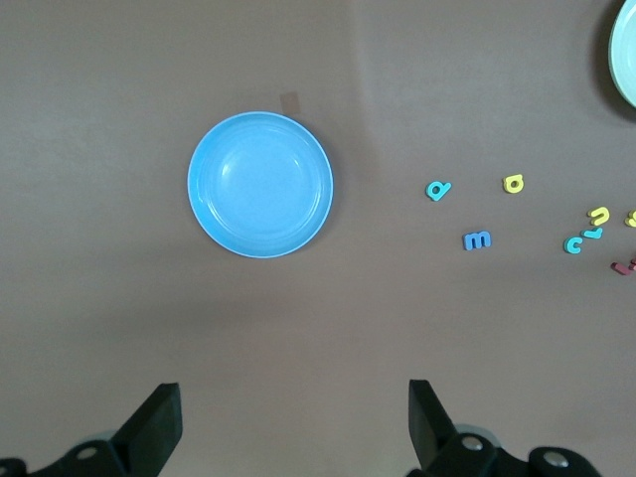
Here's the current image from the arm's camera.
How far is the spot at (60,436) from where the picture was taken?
24.4 in
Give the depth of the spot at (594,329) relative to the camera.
23.4 in
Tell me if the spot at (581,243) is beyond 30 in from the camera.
no
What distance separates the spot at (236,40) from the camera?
20.0 in
